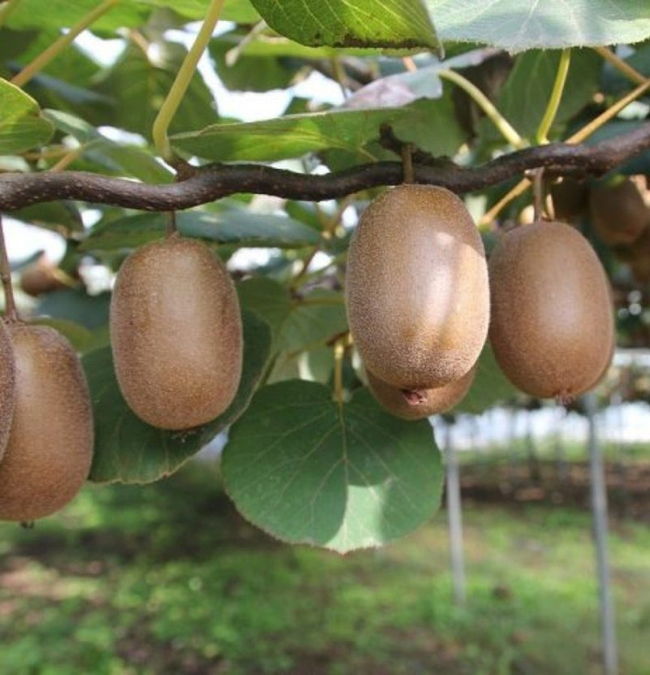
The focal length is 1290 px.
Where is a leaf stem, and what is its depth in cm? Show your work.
Location: (554, 97)
Edge pixels: (540, 144), (569, 49)
Apparent size = √((569 − 540)² + (144 − 49)²) = 99 px
Real size ≈ 3.7 cm
Distance = focal length × real size / apparent size = 1290 × 3.7 / 99 = 48.2 cm
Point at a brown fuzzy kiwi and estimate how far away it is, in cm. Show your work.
Location: (418, 288)
Edge pixels: (414, 186), (421, 387)
Apparent size = √((421 − 414)² + (387 − 186)²) = 201 px
Real size ≈ 6.6 cm
Distance = focal length × real size / apparent size = 1290 × 6.6 / 201 = 42.4 cm
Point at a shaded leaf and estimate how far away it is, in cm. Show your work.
Location: (286, 136)
Edge pixels: (174, 147), (401, 113)
Apparent size = √((401 − 174)² + (147 − 113)²) = 230 px
Real size ≈ 8.2 cm
Distance = focal length × real size / apparent size = 1290 × 8.2 / 230 = 46.0 cm
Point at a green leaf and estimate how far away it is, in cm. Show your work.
Location: (202, 229)
Edge pixels: (88, 232), (316, 232)
Apparent size = 316 − 88 = 228 px
Real size ≈ 9.8 cm
Distance = focal length × real size / apparent size = 1290 × 9.8 / 228 = 55.4 cm
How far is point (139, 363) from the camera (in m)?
0.438
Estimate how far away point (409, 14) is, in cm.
37.9
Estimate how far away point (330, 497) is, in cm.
50.6
